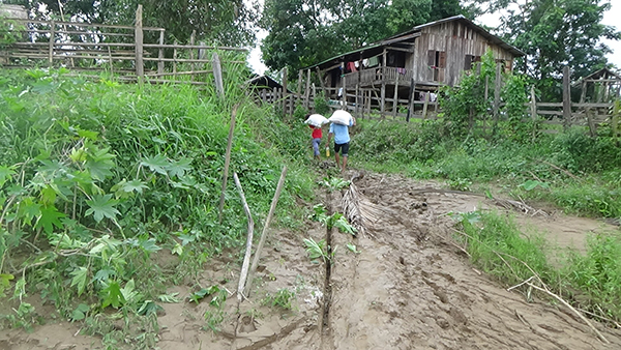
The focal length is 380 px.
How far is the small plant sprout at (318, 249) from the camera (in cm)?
386.9
